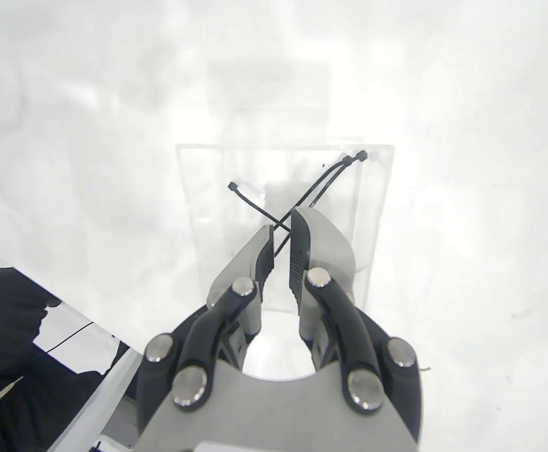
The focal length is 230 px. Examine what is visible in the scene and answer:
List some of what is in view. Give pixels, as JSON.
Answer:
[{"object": "clear tray", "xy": [373, 201]}]

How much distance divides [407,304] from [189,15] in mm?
216

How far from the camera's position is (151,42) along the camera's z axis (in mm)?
122

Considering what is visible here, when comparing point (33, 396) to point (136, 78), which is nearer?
point (136, 78)

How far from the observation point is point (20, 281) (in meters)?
0.572

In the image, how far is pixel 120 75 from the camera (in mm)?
131

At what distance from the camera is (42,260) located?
0.656ft

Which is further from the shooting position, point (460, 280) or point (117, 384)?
point (117, 384)

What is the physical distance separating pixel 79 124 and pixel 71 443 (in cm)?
36.4

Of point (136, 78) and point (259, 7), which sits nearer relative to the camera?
point (259, 7)

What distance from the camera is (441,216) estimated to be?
5.22 inches

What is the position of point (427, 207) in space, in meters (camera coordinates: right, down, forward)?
(0.090, -0.011, 0.132)

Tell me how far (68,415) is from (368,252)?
0.931 metres

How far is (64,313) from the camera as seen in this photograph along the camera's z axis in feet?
3.746

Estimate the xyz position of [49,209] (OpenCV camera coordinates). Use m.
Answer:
(-0.168, -0.012, 0.178)

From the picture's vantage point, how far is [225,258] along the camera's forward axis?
0.563 ft

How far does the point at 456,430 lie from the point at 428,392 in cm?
5.8

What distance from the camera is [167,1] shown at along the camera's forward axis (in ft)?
0.373
